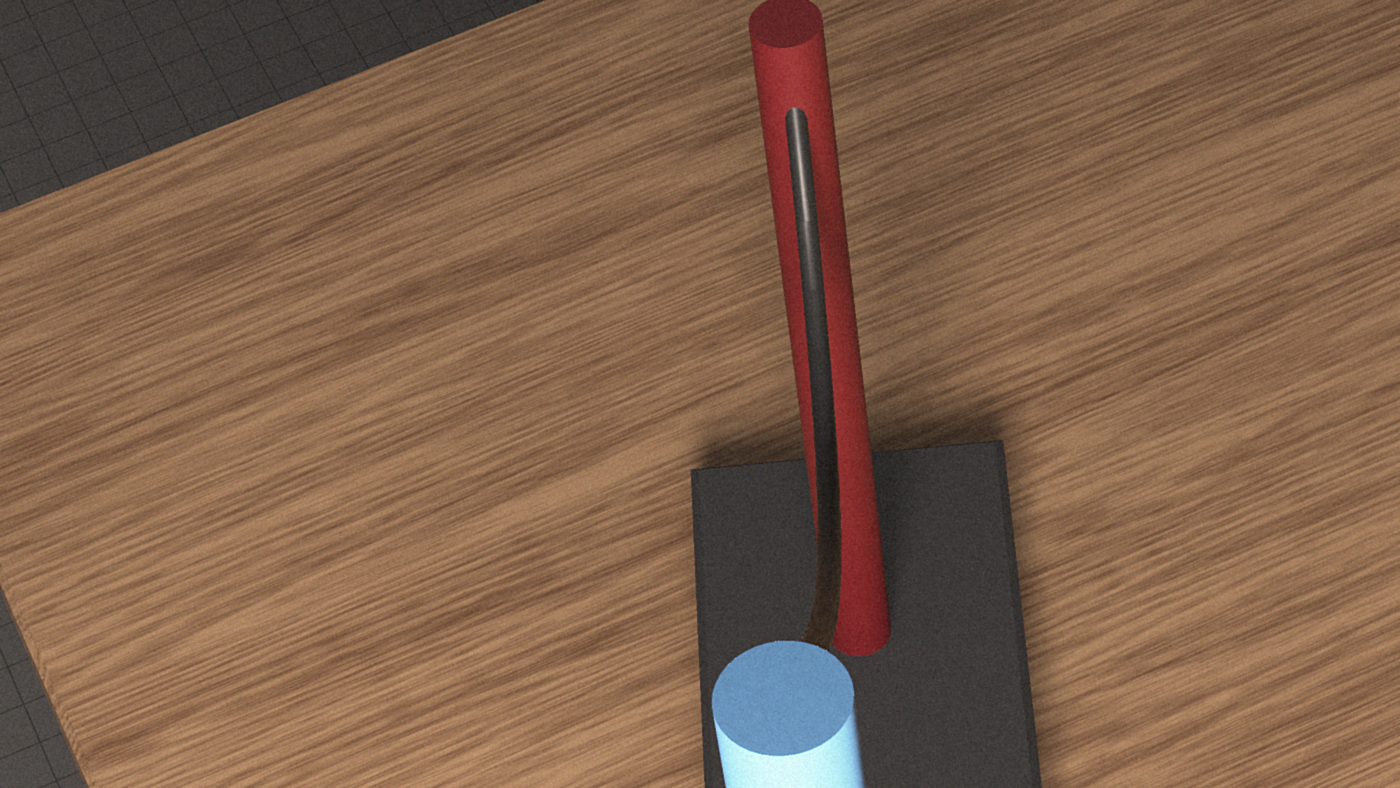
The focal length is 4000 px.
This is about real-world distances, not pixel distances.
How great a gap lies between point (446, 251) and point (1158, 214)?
171 mm

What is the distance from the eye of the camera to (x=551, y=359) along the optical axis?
3.086ft

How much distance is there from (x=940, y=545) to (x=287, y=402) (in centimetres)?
16.7

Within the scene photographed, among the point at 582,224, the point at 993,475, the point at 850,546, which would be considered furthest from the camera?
the point at 582,224

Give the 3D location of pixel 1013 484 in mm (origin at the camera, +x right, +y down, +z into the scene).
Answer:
(71, 20, 902)

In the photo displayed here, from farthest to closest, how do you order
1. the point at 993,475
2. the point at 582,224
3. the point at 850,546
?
the point at 582,224 > the point at 993,475 > the point at 850,546

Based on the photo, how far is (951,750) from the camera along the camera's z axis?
83.8 cm

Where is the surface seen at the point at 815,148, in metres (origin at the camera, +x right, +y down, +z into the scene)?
(0.021, -0.045, 0.739)

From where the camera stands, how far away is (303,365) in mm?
948

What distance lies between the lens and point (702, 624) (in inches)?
34.14

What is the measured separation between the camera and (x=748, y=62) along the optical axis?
39.29 inches

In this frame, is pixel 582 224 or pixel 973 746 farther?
pixel 582 224

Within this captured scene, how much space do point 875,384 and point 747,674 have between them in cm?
48.7

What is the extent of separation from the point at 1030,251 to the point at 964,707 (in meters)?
0.145

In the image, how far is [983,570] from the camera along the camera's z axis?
868mm

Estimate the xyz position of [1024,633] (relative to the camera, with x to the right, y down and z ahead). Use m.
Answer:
(0.070, 0.051, 0.858)

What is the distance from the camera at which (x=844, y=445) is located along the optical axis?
803mm

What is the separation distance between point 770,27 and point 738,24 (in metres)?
0.287

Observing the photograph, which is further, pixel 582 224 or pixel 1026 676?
pixel 582 224

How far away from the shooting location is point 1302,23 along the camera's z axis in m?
0.987

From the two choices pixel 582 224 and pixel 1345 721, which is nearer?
pixel 1345 721

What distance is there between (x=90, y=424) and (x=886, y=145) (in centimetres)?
20.3

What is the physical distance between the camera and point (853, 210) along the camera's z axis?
96.2 cm
